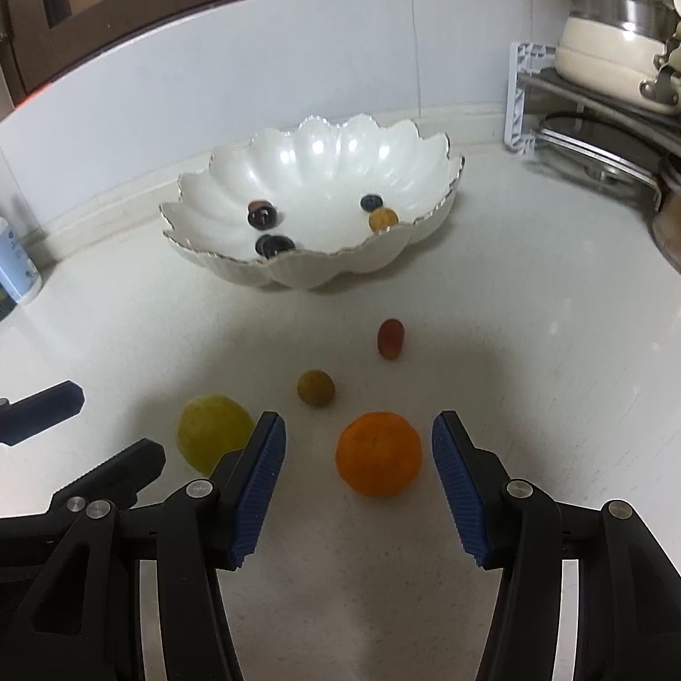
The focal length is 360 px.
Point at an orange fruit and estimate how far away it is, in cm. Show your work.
Position in the image: (377, 457)
Opposite edges: (348, 484), (409, 423)
Span in pixels = √((409 - 348)² + (484 - 423)²) = 86 px
Real span ≈ 4.4 cm
Distance = focal length × real span / span in pixels = 360 × 4.4 / 86 = 18.4 cm
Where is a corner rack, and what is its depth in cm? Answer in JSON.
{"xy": [530, 71], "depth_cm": 34.4}
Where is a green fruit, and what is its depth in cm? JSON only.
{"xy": [214, 425], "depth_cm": 17.8}
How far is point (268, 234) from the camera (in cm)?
32.0
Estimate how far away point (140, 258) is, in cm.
37.1
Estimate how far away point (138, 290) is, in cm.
33.1
